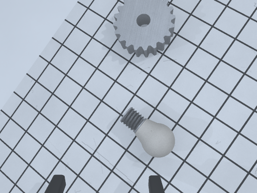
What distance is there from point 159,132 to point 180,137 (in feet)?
0.108

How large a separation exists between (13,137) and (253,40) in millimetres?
253

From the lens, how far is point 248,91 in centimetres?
17.2

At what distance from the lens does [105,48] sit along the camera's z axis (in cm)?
19.8

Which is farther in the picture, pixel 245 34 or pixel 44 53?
pixel 44 53

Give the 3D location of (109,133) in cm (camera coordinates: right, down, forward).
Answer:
(-1.9, 3.5, 18.6)

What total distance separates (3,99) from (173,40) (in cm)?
18.9

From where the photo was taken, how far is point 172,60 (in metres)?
0.185

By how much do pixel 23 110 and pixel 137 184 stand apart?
13.7 centimetres

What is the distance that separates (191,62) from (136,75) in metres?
0.053

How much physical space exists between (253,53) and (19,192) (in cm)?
25.9

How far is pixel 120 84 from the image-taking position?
19.1cm

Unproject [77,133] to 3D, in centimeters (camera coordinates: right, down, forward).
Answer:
(-5.0, 3.6, 19.1)

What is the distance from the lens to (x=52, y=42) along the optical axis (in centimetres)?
20.8

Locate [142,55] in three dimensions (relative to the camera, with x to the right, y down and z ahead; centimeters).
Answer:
(1.4, -4.0, 19.1)

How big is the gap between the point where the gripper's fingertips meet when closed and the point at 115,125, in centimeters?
5.3

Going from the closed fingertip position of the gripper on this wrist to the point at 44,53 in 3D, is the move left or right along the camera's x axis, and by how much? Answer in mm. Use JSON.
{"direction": "left", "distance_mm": 73}

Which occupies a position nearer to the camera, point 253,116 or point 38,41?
point 253,116

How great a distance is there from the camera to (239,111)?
171 mm

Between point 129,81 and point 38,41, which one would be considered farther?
point 38,41

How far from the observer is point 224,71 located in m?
0.177

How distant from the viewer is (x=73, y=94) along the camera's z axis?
19.7cm

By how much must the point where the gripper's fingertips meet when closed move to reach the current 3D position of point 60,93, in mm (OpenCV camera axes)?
(-53, -67, 52)

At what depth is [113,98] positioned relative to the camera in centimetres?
19.0
